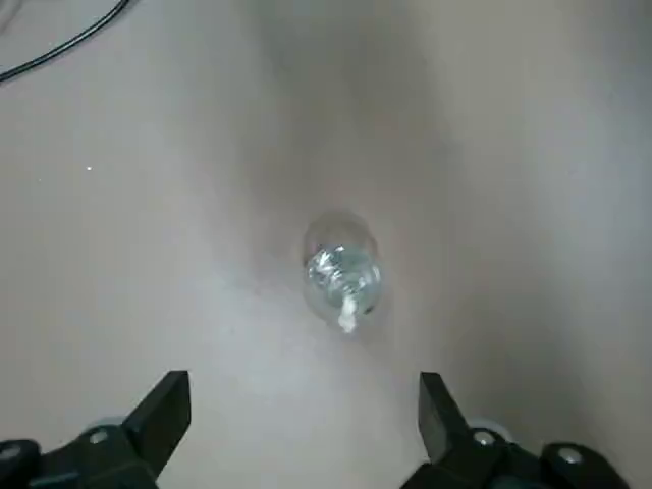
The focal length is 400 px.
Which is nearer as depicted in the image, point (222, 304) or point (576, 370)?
point (222, 304)

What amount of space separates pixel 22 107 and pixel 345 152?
1.020ft

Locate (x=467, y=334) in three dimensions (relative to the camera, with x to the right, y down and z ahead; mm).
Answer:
(158, 96, 447)

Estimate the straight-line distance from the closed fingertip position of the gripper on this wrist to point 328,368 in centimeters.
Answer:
29.7

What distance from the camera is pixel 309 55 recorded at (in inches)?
15.05

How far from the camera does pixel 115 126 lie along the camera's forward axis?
0.38 metres

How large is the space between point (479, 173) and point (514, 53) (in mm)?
124

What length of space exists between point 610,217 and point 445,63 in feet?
0.82

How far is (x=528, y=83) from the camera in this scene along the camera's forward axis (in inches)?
15.85

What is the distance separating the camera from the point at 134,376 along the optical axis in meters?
0.43

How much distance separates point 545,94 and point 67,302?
0.54 m

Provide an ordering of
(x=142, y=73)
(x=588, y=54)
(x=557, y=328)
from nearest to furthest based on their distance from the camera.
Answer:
(x=142, y=73) → (x=588, y=54) → (x=557, y=328)

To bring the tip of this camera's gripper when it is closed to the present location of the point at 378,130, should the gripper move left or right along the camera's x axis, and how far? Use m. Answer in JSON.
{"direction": "right", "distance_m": 0.060}

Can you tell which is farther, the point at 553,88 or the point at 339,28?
the point at 553,88

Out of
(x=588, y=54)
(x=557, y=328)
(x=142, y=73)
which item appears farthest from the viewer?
(x=557, y=328)

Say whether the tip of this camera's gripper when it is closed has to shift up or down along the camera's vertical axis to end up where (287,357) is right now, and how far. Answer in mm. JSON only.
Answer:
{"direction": "down", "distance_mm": 67}

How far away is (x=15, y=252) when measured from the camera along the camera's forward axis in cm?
39.4

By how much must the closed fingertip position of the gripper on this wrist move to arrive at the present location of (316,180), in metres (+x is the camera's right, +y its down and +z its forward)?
(-0.003, -0.121, 0.248)

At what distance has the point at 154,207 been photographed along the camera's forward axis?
39.7 cm

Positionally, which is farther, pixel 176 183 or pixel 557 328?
pixel 557 328

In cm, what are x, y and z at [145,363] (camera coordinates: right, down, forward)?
(-19.7, 12.2, 42.4)

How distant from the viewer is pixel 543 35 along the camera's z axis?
15.56 inches

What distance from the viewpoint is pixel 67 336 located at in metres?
0.41

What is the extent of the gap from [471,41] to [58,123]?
1.349 feet

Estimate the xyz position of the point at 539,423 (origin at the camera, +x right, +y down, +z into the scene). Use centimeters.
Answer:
(25.7, 21.1, 47.6)

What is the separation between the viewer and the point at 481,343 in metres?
0.45

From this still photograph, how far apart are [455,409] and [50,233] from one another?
16.78 inches
